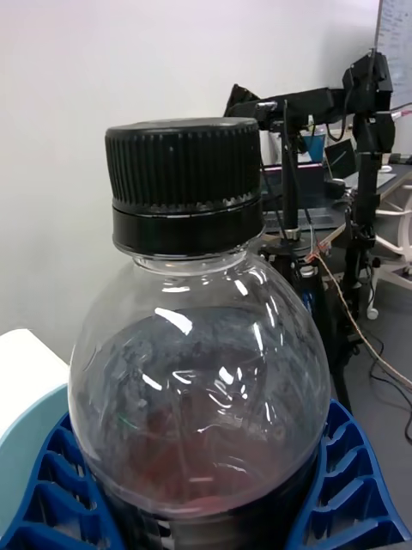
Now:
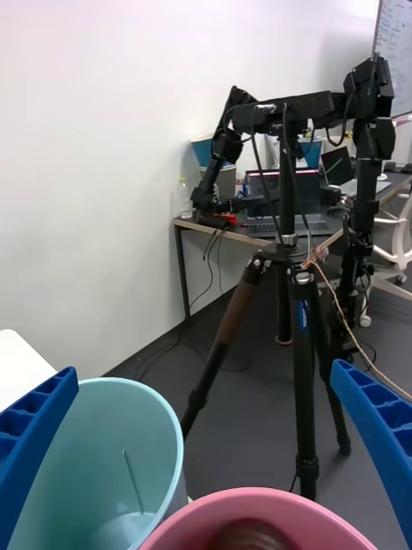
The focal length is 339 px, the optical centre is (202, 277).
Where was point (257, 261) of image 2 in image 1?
[261, 256]
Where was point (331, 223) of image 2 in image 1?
[336, 216]
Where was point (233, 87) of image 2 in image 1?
[235, 85]
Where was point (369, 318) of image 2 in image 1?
[376, 310]
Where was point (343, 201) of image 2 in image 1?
[348, 194]
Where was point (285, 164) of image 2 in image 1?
[286, 160]
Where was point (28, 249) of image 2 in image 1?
[38, 250]
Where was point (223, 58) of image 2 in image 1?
[224, 55]
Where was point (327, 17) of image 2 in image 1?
[328, 9]
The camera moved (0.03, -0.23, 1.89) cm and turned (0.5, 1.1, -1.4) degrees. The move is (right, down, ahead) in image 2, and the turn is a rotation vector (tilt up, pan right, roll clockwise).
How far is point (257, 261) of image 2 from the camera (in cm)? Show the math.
Same point in image 1: (261, 256)
Lens distortion: small
Without the rotation = (261, 256) rotated by (-0.5, -1.1, 1.4) degrees = (255, 260)
Shift in x = 255 − 257 = -2 px, too small to triangulate
Estimated depth ≈ 72.0 cm
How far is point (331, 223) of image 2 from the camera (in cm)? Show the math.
Same point in image 1: (336, 216)
Lens distortion: small
Without the rotation = (336, 216) rotated by (-0.5, -1.1, 1.4) degrees = (330, 223)
Shift in x = 330 − 331 = -1 px, too small to triangulate
Estimated depth ≈ 152.5 cm
